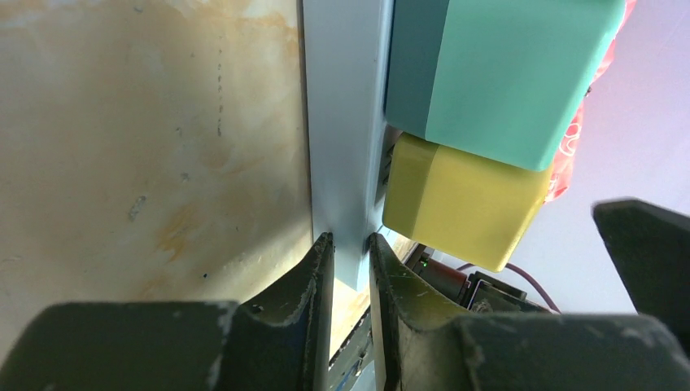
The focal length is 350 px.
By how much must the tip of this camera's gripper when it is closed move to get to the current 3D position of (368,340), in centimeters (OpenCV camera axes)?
(1.8, 13.2, 21.9)

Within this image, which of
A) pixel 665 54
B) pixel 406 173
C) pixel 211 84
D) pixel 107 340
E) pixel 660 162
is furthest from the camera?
pixel 660 162

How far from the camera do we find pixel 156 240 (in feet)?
0.279

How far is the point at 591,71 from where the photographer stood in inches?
2.74

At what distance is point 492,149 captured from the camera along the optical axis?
0.293 ft

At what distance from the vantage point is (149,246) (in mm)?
84

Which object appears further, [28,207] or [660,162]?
[660,162]

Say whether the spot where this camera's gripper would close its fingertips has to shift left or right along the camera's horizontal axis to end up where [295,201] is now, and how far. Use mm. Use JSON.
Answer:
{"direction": "left", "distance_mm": 21}

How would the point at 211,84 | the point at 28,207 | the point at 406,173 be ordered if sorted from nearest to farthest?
the point at 28,207, the point at 211,84, the point at 406,173

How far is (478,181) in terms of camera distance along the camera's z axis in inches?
3.98

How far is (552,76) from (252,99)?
7.2 centimetres

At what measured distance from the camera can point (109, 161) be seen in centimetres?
6.8

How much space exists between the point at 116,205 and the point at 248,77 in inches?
1.71

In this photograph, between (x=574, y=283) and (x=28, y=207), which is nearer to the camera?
(x=28, y=207)

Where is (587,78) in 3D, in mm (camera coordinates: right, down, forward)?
(48, -24, 71)

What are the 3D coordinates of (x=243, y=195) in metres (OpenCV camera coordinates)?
(-0.033, 0.000, 0.108)

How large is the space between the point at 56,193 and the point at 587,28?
0.336 feet

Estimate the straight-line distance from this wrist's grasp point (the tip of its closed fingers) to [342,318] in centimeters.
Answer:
13.6

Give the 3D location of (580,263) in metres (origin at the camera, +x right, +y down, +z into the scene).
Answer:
(0.422, 0.124, 0.639)

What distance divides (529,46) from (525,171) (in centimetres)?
3.6

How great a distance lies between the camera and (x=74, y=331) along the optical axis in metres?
0.032

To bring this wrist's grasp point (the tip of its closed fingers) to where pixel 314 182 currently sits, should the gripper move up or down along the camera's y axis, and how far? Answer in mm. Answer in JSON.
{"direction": "up", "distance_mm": 25}

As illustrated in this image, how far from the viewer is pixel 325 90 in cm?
10.6

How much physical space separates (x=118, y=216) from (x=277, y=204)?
0.057 m

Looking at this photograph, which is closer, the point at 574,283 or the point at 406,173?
the point at 406,173

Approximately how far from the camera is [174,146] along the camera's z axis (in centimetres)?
7.9
